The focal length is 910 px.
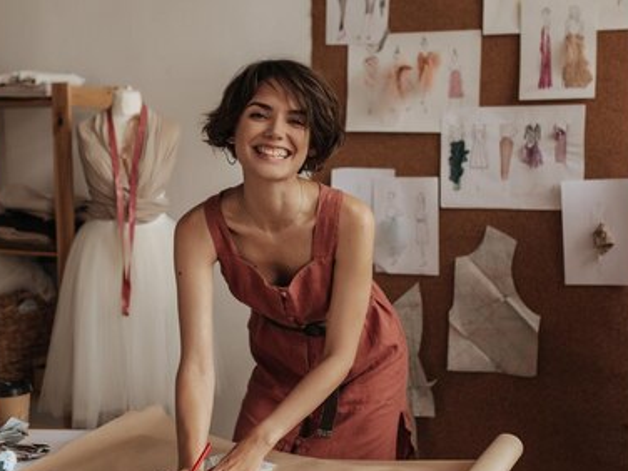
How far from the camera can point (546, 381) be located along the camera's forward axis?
8.89 feet

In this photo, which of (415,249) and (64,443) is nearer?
(64,443)

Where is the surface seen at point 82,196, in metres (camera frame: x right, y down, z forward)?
(-0.84, -0.14, 3.30)

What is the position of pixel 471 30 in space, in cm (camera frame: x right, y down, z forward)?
(47, -61, 271)

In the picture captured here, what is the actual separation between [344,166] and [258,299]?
0.96 m

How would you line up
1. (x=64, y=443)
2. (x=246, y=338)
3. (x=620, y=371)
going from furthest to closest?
1. (x=246, y=338)
2. (x=620, y=371)
3. (x=64, y=443)

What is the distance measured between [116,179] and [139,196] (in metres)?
0.10

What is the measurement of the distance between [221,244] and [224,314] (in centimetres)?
120

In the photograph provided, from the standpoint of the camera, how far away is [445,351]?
2834 mm

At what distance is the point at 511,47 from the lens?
2.67 meters

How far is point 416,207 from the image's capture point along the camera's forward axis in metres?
2.83

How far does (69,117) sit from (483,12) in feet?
4.42

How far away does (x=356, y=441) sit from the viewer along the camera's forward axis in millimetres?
2103

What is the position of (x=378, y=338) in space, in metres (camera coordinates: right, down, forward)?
(0.15, 0.24, 2.16)

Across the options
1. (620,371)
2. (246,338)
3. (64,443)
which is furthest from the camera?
(246,338)

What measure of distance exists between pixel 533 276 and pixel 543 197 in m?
0.24

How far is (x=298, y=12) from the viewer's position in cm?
293

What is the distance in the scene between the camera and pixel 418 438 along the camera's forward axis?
9.42ft

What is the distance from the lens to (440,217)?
280cm

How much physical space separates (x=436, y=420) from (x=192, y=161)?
1197mm

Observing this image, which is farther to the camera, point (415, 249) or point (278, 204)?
point (415, 249)

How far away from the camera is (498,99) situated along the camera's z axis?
2703 millimetres

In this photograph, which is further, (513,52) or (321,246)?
(513,52)
